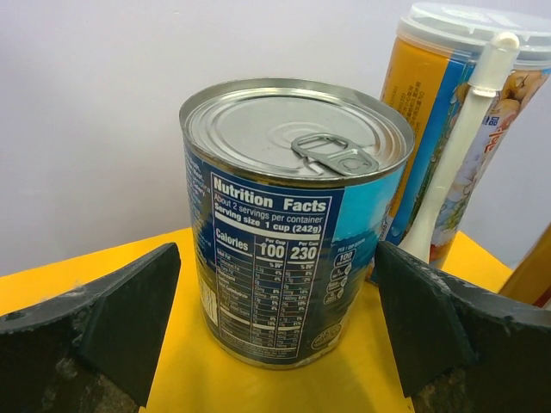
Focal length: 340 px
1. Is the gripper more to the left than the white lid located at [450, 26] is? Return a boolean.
true
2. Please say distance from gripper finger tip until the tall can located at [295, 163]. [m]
0.063
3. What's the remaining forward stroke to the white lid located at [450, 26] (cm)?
5.0
